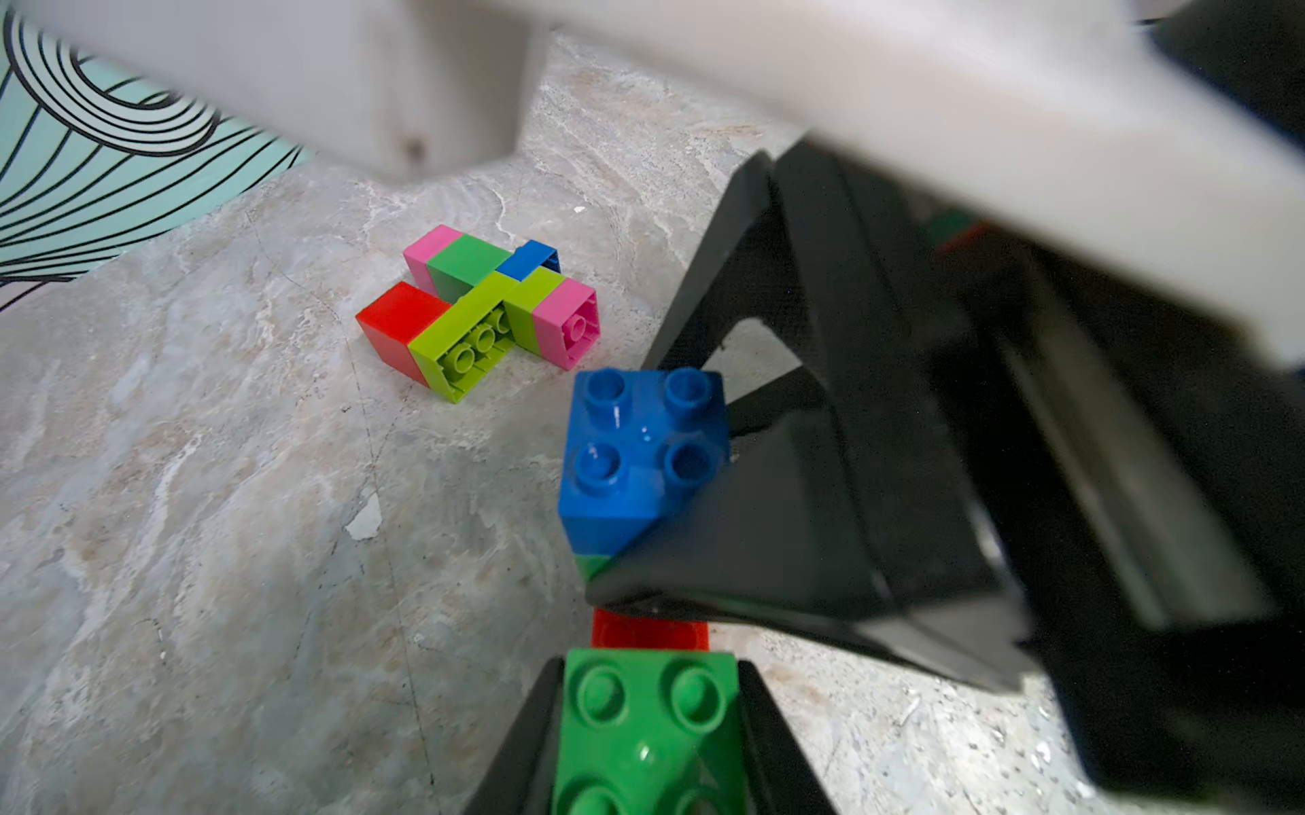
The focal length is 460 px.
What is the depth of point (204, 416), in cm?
23.8
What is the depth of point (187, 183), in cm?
36.7
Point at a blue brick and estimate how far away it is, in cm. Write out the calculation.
Location: (646, 451)
Endpoints: (643, 371), (645, 531)
Apparent span = √((645 − 643)² + (531 − 371)²) = 160 px
Real span ≈ 2.8 cm
Depth = focal length × real span ÷ apparent span = 460 × 2.8 ÷ 160 = 8.1 cm
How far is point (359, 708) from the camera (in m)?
0.162
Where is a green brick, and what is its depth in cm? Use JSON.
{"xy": [646, 727], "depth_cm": 7.5}
